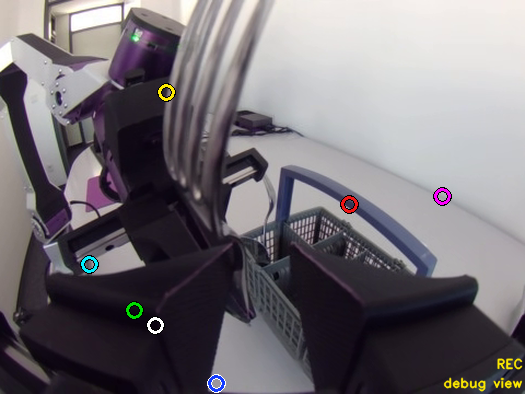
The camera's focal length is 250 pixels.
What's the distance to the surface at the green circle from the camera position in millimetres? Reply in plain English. The surface at the green circle appears at a camera distance of 36 mm.
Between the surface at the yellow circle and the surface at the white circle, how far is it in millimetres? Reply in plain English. A string stretched from the surface at the white circle to the surface at the yellow circle would measure 113 mm.
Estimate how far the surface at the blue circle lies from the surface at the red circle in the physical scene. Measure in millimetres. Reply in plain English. The 3D distance between the surface at the red circle and the surface at the blue circle comes to 274 mm.
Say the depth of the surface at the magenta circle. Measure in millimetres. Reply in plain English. Seen from the camera, the surface at the magenta circle lies at a depth of 622 mm.
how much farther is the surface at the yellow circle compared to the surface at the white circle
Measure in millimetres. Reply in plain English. From the camera, the surface at the yellow circle is more distant than the surface at the white circle by 76 mm.
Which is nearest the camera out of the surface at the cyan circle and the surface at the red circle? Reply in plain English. Comparing the surface at the cyan circle with the surface at the red circle, the nearer to the camera is the surface at the red circle.
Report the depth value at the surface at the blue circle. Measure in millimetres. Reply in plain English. The camera sees the surface at the blue circle at a depth of 250 mm.
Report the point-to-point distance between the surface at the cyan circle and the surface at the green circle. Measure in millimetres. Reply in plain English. A string stretched from the surface at the cyan circle to the surface at the green circle would measure 510 mm.
